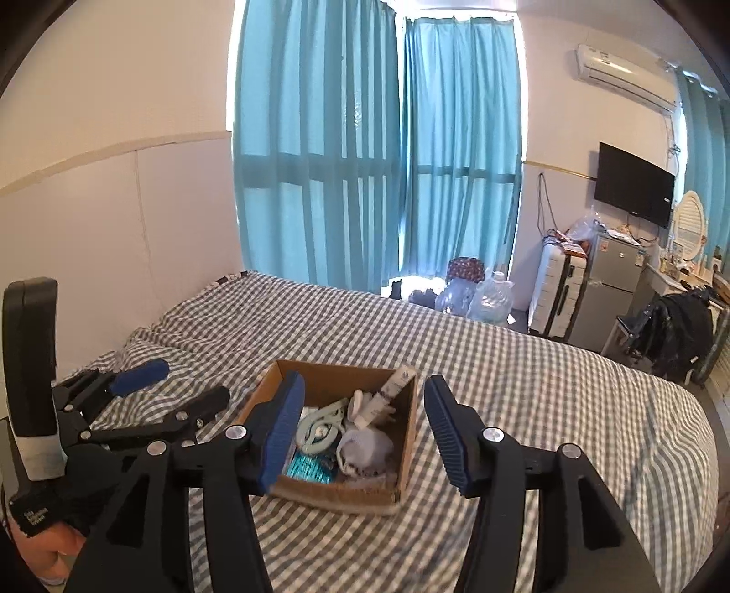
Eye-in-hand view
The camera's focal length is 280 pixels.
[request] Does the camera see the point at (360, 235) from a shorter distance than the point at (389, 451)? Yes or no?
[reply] No
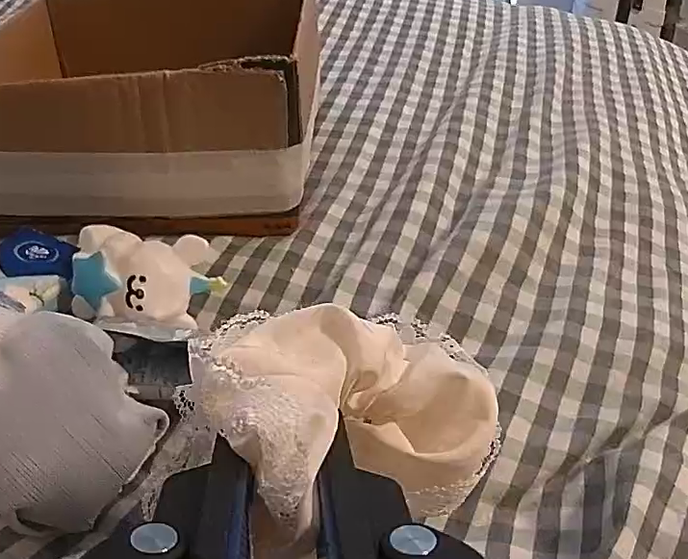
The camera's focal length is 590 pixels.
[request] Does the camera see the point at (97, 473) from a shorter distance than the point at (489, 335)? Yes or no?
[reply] Yes
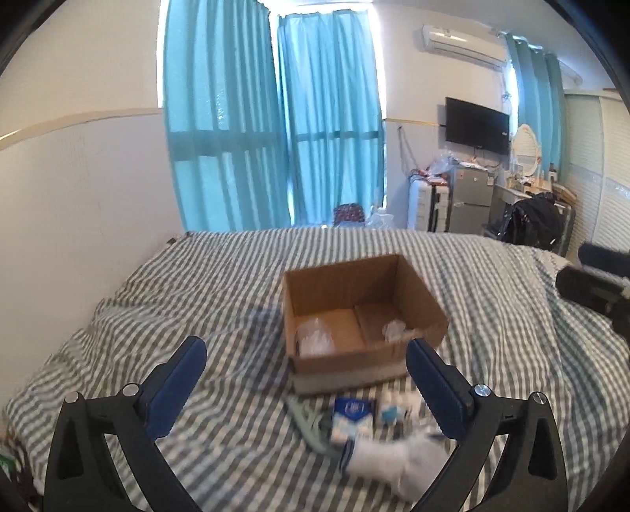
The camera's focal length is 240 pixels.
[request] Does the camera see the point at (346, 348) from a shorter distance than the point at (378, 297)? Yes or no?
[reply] Yes
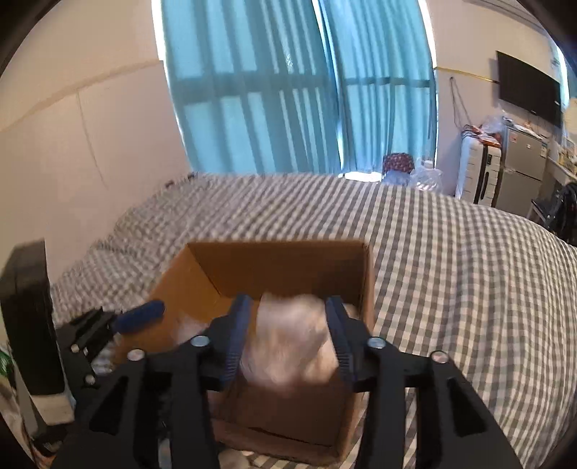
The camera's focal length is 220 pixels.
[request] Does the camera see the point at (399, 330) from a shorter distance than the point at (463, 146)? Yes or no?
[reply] Yes
